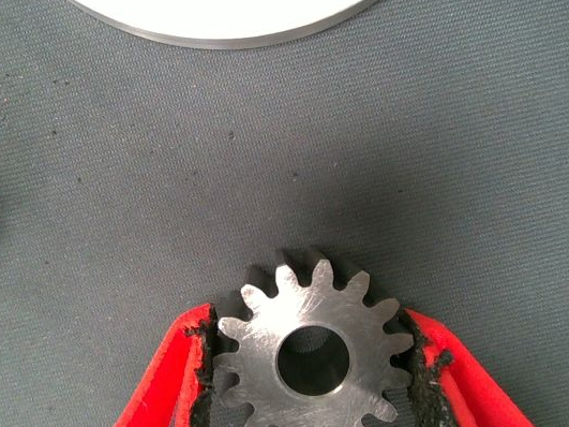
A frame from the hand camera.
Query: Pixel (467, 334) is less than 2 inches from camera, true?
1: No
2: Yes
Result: 1
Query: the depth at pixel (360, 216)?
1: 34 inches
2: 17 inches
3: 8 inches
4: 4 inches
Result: 4
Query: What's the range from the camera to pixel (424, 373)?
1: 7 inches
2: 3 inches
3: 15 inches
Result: 2
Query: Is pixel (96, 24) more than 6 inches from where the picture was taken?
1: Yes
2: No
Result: 2
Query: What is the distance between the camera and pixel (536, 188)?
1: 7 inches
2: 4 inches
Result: 2
